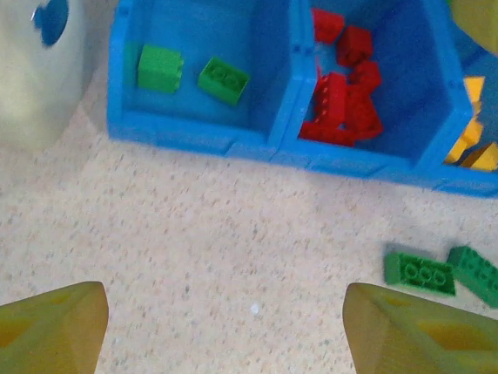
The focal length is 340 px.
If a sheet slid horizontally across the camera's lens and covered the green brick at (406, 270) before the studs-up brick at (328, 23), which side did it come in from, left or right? right
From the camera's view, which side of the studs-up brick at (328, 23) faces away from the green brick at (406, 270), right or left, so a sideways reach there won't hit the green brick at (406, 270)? left
